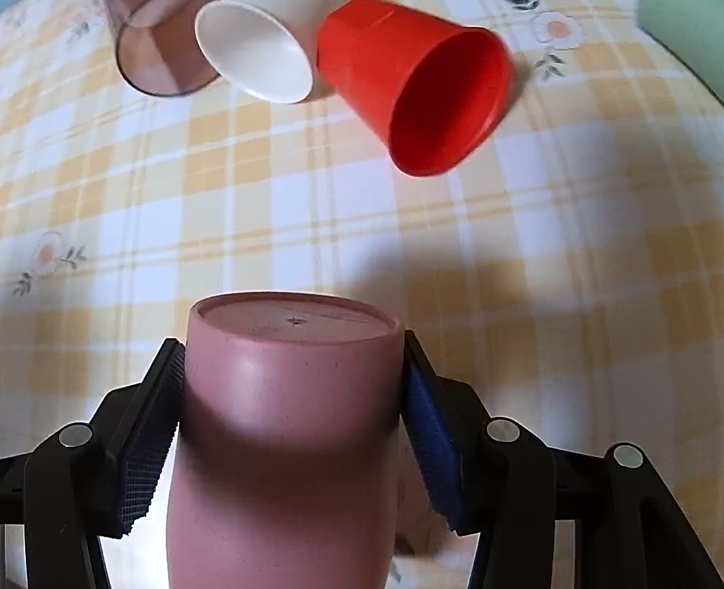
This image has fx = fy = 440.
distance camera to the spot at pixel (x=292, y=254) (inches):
7.6
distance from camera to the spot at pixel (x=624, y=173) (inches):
6.7
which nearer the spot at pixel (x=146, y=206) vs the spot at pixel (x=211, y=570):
spot at pixel (x=211, y=570)
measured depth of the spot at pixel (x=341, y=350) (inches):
3.5
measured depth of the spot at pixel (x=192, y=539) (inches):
3.5
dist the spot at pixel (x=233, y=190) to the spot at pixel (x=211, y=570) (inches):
6.7
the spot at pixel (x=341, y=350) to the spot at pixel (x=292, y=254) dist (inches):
4.3
